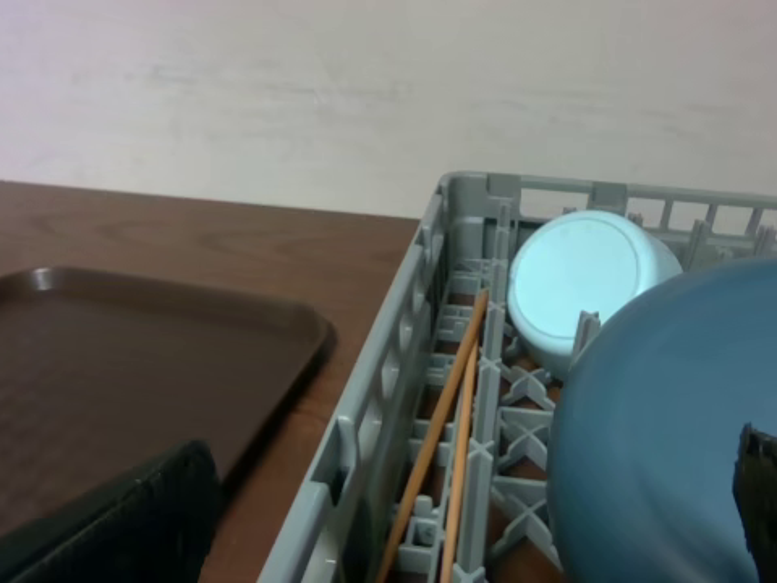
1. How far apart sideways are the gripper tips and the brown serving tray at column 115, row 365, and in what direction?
0.250 meters left.
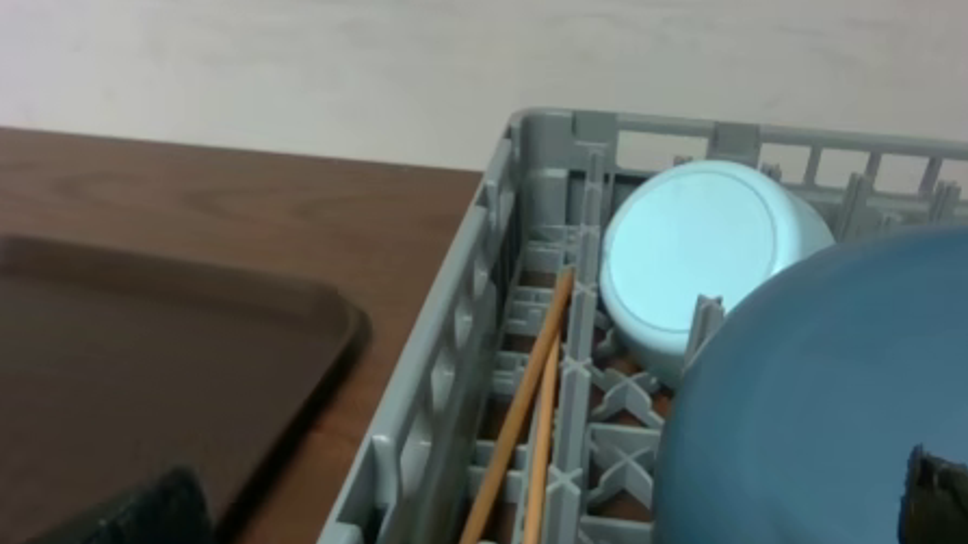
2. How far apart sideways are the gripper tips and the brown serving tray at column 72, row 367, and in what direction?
0.250 meters left.
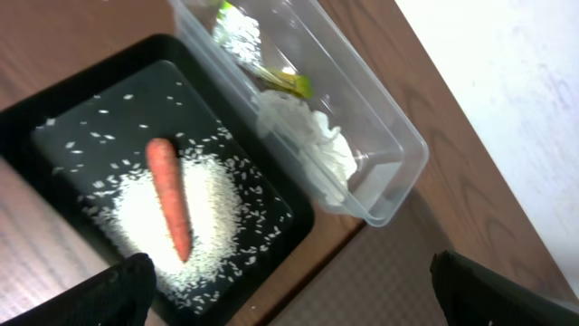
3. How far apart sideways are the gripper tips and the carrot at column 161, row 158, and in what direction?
0.130 meters left.
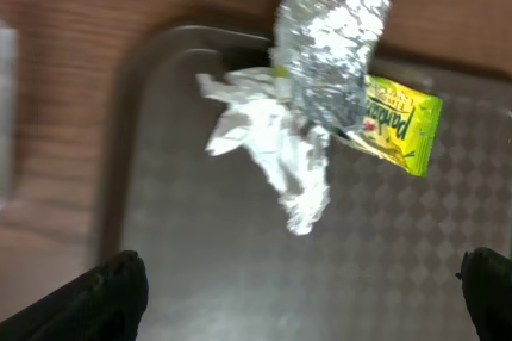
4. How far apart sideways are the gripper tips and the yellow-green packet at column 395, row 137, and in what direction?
0.064 meters right.
